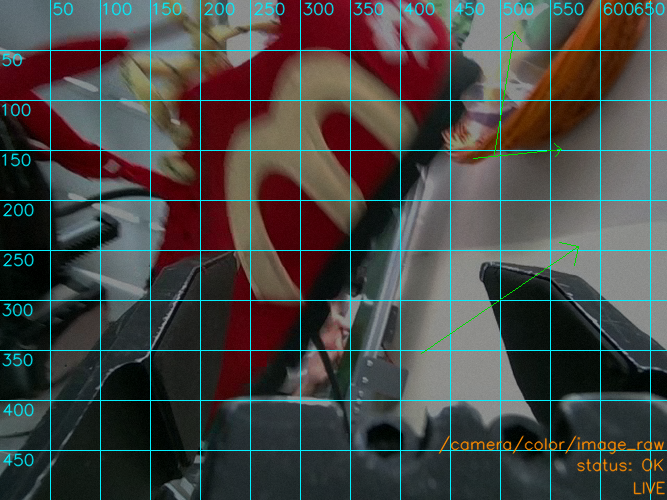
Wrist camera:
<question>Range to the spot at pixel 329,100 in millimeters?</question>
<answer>173 mm</answer>
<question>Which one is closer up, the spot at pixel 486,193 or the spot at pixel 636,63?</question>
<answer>the spot at pixel 636,63</answer>
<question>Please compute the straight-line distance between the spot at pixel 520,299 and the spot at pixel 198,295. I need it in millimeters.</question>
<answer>66 mm</answer>
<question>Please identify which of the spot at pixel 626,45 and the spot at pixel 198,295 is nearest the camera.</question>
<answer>the spot at pixel 198,295</answer>
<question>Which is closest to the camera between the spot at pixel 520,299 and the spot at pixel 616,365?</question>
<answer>the spot at pixel 616,365</answer>
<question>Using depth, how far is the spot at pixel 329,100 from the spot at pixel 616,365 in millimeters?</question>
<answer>145 mm</answer>
